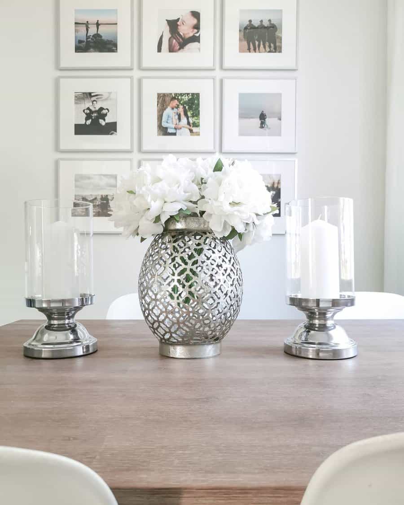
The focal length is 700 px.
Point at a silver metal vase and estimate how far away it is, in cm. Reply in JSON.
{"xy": [190, 288], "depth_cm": 127.8}
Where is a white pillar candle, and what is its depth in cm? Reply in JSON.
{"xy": [60, 261], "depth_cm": 134.0}
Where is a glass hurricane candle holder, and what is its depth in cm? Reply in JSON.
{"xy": [320, 274], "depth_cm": 133.6}
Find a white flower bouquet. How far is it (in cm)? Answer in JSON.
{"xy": [196, 198], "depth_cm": 129.0}
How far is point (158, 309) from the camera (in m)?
1.29
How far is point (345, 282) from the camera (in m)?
1.36
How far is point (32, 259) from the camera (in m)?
1.34
